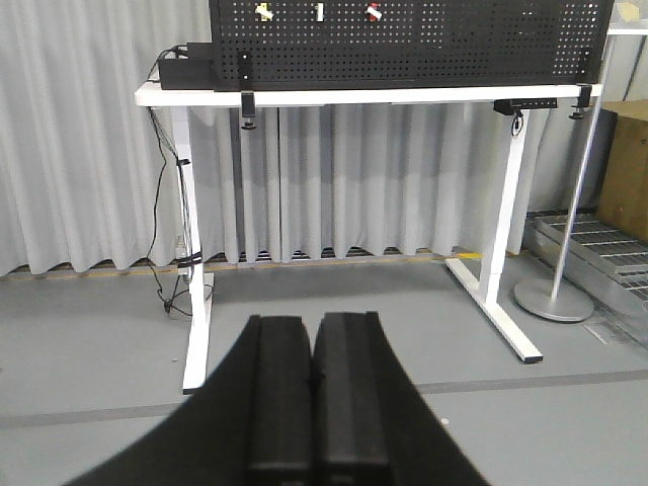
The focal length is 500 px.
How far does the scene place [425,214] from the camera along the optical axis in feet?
7.143

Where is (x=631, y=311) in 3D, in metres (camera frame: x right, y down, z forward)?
(1.079, 0.302, 1.710)

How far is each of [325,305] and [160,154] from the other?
861mm

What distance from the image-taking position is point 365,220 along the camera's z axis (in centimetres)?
215.3

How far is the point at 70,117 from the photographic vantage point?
185.5 centimetres

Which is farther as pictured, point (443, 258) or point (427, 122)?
point (443, 258)

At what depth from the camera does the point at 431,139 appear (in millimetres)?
2041

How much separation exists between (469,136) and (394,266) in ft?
2.048

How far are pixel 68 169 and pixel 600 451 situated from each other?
1.923 metres

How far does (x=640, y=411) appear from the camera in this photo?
1381mm

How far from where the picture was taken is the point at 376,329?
0.107 metres

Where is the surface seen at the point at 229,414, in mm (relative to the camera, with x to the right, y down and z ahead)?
(-13, 31, 80)

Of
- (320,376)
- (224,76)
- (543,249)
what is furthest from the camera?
(543,249)

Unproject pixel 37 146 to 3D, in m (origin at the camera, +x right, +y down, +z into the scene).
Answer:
(-1.033, -0.286, 1.892)

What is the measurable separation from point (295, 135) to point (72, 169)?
85.4 cm

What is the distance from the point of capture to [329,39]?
3.838 ft

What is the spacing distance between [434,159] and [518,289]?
2.002 ft

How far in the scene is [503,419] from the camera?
135.4cm

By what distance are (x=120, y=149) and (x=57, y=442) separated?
107.4 centimetres

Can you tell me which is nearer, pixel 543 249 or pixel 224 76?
pixel 224 76

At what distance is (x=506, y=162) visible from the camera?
1.624 m

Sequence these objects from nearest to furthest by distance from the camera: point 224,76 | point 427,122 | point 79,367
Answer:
point 224,76
point 79,367
point 427,122

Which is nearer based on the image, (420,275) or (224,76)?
(224,76)
